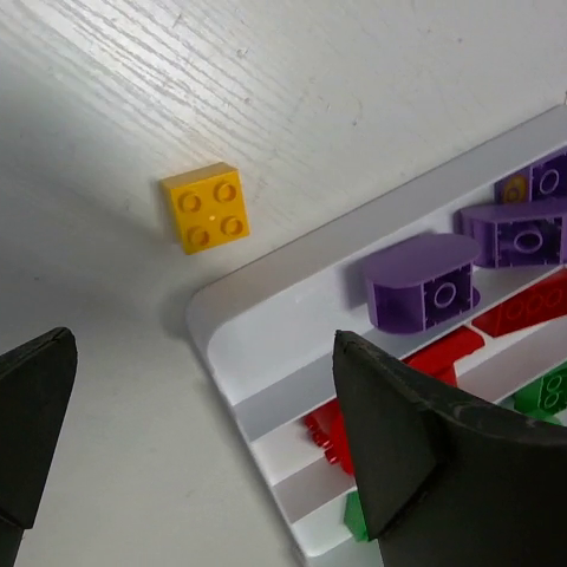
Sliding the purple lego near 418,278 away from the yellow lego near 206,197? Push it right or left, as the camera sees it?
Right.

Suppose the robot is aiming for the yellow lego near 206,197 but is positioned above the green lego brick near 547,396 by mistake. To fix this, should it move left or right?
Left.

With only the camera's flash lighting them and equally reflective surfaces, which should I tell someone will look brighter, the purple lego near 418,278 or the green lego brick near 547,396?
The purple lego.

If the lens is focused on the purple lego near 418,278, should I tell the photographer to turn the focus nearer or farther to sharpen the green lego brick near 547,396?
Farther.

